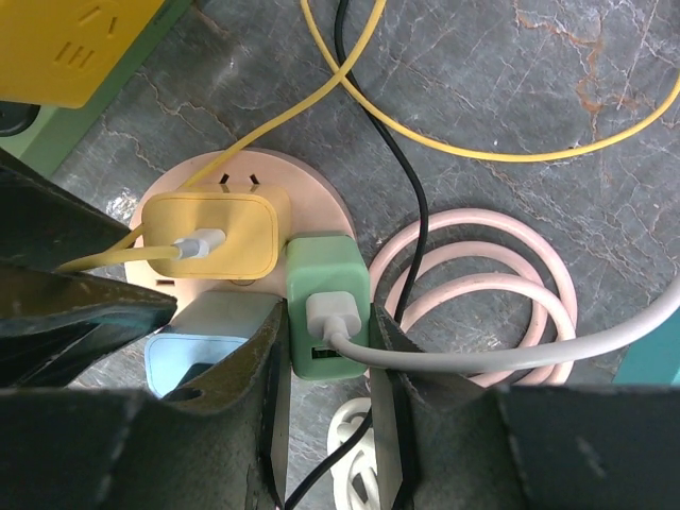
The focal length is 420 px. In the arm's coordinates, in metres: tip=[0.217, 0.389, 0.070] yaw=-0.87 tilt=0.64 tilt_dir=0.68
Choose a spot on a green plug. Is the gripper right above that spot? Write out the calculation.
Green plug: at (324, 281)
Where the gripper would land: (332, 314)
Gap right in the picture ≈ -0.002 m
Gap up in the picture ≈ 0.018 m
Picture right, in the arm's axes = (cos(yaw), sin(yaw)) = (cos(-0.87), sin(-0.87)) = (0.645, -0.764)
Picture up, in the arm's axes = (-sin(yaw), cos(yaw)) = (0.764, 0.645)
Move = gap right × picture right + gap up × picture up = -0.002 × (0.645, -0.764) + 0.018 × (0.764, 0.645) = (0.012, 0.013) m
Goal = tip + move = (0.217, 0.389) + (0.012, 0.013) = (0.229, 0.402) m
Length of the move = √(0.012² + 0.013²) = 0.018 m
Lined up (within 0.02 m)? 0.018 < 0.02, so yes
